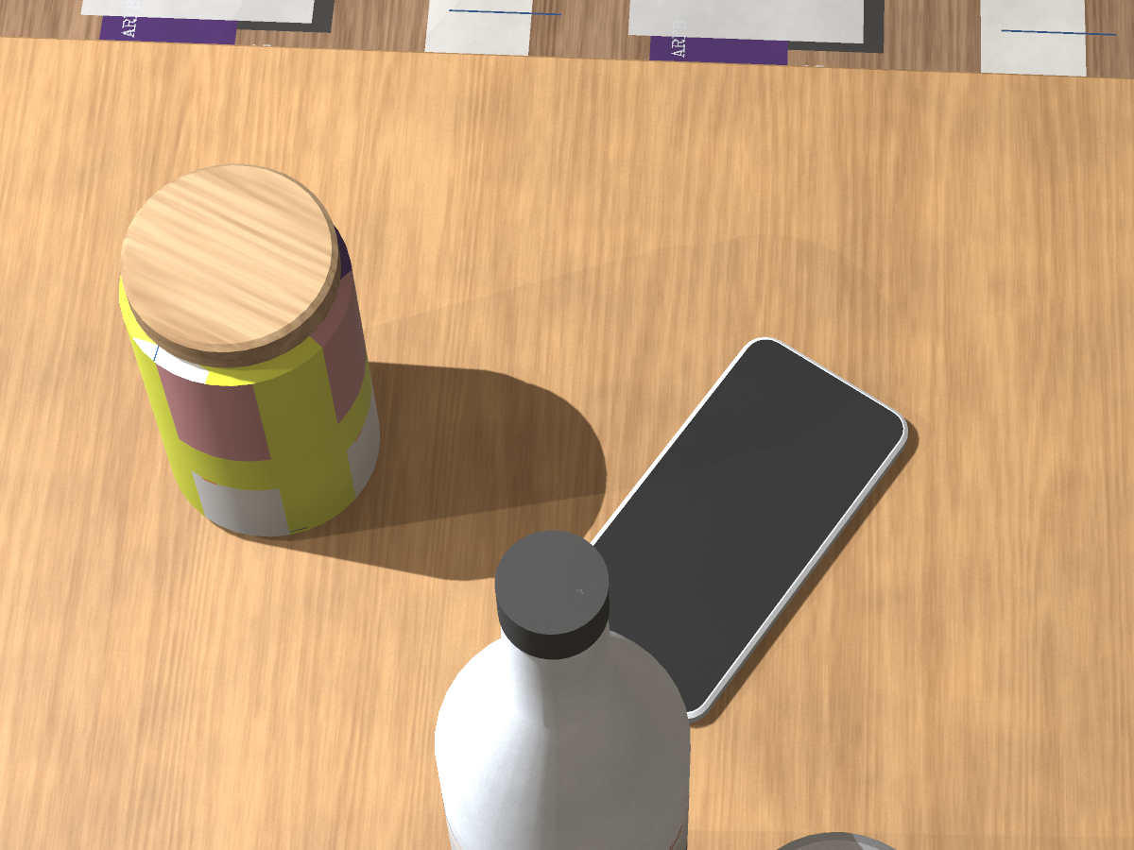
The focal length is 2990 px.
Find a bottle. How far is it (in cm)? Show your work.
Pixel: (562, 720)
Opposite edges: (448, 689), (678, 689)
Size in pixels = 678 - 448 = 230 px
Real size ≈ 6.8 cm
Distance from the camera = focal length × real size / size in pixels = 2990 × 6.8 / 230 = 88.4 cm
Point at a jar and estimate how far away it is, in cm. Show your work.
Pixel: (251, 348)
Opposite edges: (142, 377), (361, 322)
Size in pixels = √((361 - 142)² + (377 - 322)²) = 226 px
Real size ≈ 7.8 cm
Distance from the camera = focal length × real size / size in pixels = 2990 × 7.8 / 226 = 103.2 cm
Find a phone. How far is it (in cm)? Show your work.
Pixel: (742, 513)
Opposite edges: (653, 463), (807, 577)
Size in pixels = √((807 - 653)² + (577 - 463)²) = 192 px
Real size ≈ 7.3 cm
Distance from the camera = focal length × real size / size in pixels = 2990 × 7.3 / 192 = 113.7 cm
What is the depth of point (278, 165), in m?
1.20
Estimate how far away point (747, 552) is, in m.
1.11
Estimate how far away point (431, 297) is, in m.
1.17
